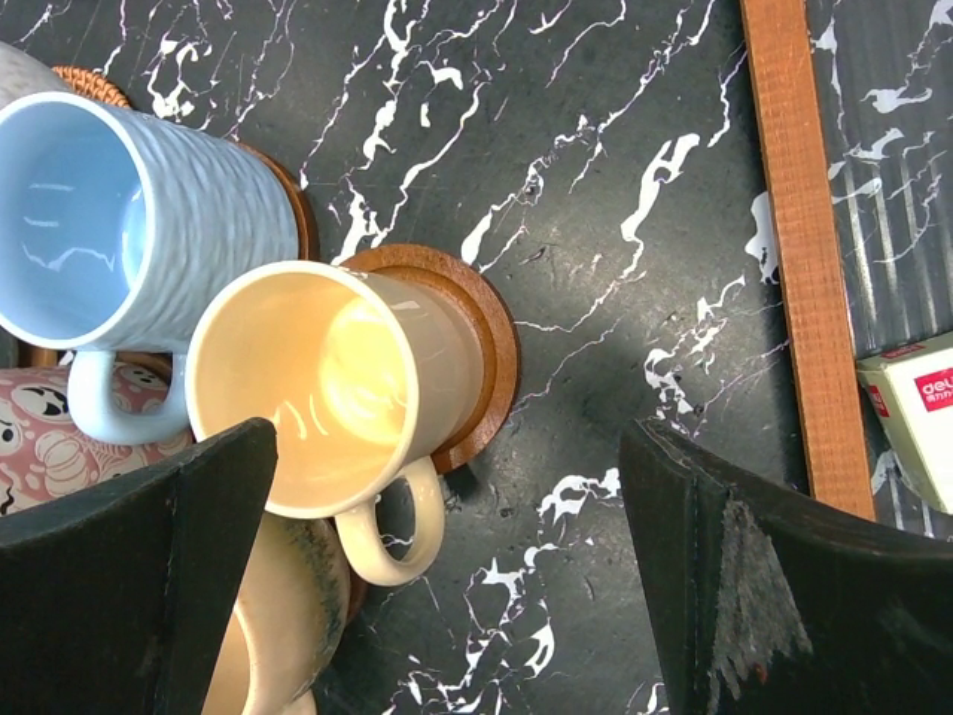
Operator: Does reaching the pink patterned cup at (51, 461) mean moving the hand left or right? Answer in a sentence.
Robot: Relative to the gripper, the pink patterned cup at (51, 461) is on the left.
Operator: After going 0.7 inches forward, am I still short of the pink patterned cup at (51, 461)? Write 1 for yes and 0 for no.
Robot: 1
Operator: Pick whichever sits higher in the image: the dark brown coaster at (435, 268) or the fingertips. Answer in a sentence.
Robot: In the image, the dark brown coaster at (435, 268) appears higher than the fingertips.
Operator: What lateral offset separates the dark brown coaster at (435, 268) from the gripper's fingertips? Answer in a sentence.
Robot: Measured left/right from the fingertips, the dark brown coaster at (435, 268) sits 0.3 inches left.
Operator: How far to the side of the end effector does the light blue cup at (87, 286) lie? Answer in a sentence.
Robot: For the fingers to line up with the light blue cup at (87, 286), the hand should shift 6.2 inches left.
